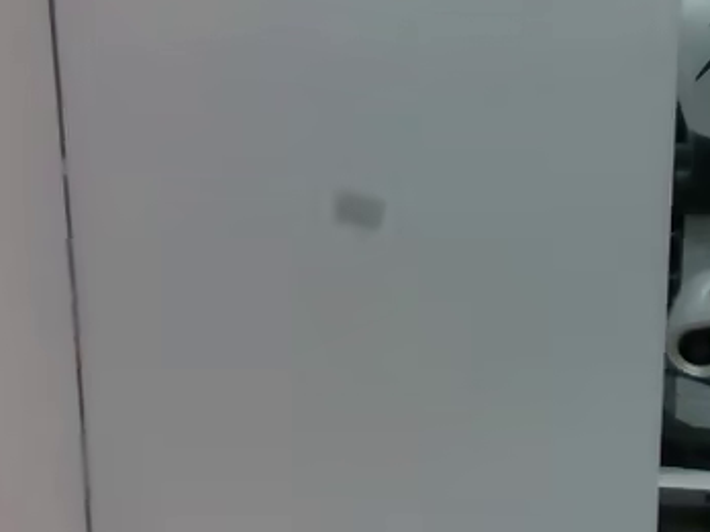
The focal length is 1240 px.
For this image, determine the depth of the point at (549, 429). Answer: roughly 81.6 cm
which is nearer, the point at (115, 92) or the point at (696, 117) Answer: the point at (115, 92)
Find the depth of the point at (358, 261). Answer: roughly 81.6 cm
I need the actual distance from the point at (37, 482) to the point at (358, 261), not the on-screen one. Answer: roughly 25.2 cm
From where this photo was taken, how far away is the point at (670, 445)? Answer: roughly 244.1 cm
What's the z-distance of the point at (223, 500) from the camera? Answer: roughly 86.0 cm
